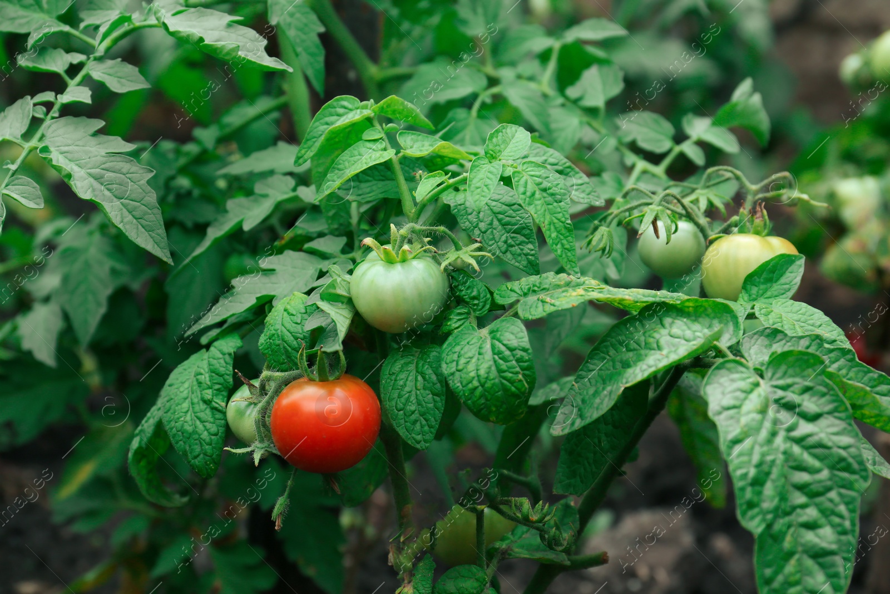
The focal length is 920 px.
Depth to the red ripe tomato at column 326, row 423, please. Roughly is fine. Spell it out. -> fifty-one centimetres
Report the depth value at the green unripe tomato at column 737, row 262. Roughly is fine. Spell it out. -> fifty-seven centimetres
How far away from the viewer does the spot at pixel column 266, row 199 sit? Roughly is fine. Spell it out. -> sixty-seven centimetres
